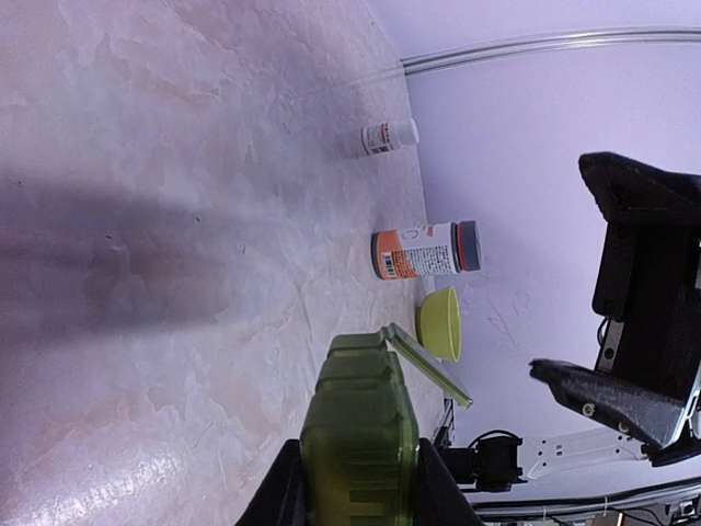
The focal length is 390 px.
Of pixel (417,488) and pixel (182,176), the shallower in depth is pixel (417,488).
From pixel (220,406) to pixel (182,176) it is 11.1 centimeters.
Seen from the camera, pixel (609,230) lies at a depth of 17.1 centimeters.
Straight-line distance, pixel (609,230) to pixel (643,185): 5.6 centimeters.
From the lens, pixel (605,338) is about 17.1 centimeters away.
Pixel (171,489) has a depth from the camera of 13.3 centimeters.
